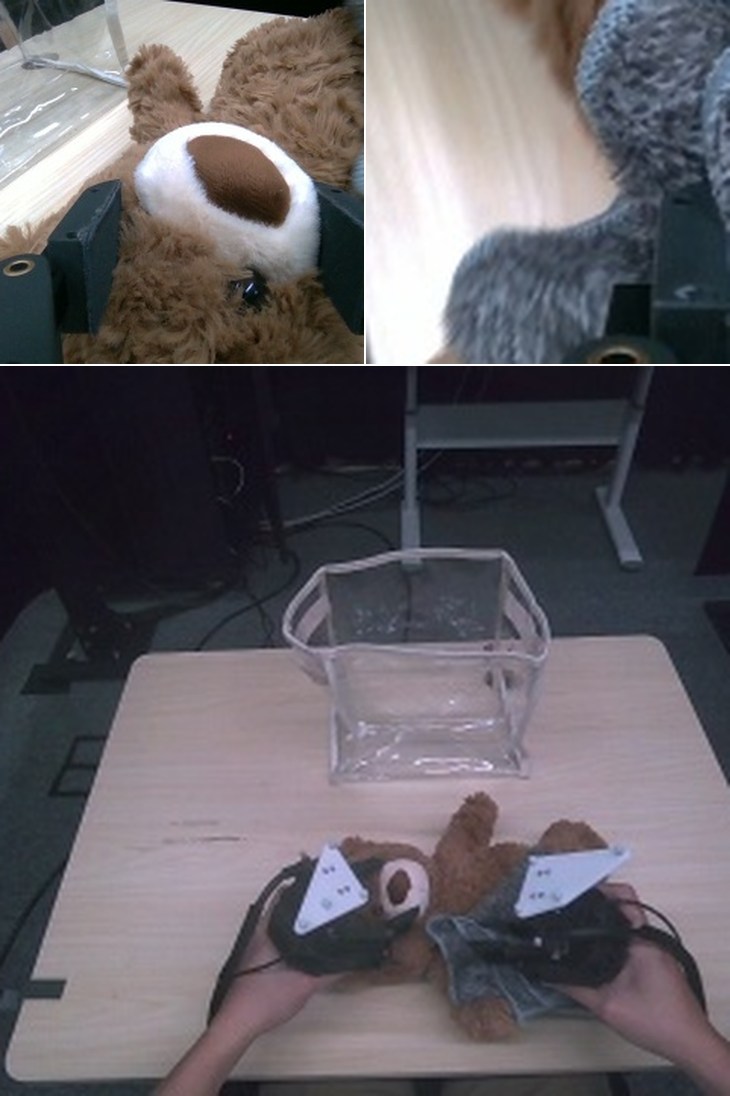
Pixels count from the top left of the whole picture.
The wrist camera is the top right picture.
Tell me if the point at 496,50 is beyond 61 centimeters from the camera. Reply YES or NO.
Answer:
NO
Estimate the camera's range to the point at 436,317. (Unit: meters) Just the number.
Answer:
0.21
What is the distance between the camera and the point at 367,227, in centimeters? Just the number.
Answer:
23
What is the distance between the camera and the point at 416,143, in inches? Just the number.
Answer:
10
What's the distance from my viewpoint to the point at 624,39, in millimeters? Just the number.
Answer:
124
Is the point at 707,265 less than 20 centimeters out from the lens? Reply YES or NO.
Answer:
YES
